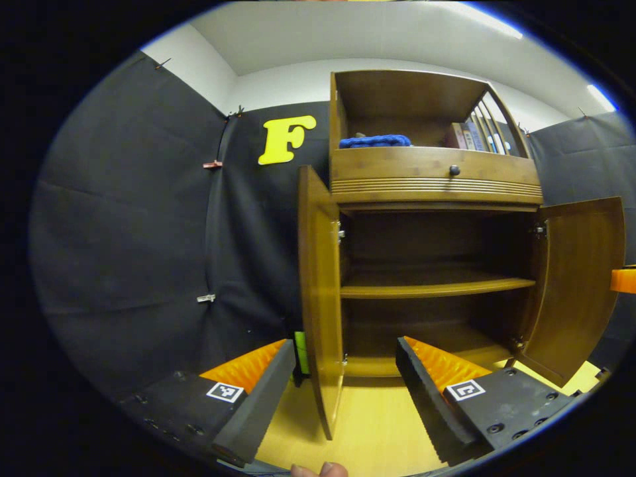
- From this vantage point, how far off is point column 426, row 171 in inches? Leave out the unit.
= 16.5
- From this vantage point, how far off is point column 370, row 263 in inches? Leave out the unit.
= 32.5
- From this vantage point, how far off is point column 377, row 369 in inches? Leave out the unit.
= 19.8
- From this vantage point, how far off is point column 456, row 124 in inches? Leave out the unit.
= 23.5
- From this vantage point, how far off is point column 473, row 344 in inches? Leave out the unit.
= 19.4
- From this vantage point, how far off is point column 419, row 378 in inches? Leave out the unit.
= 3.0
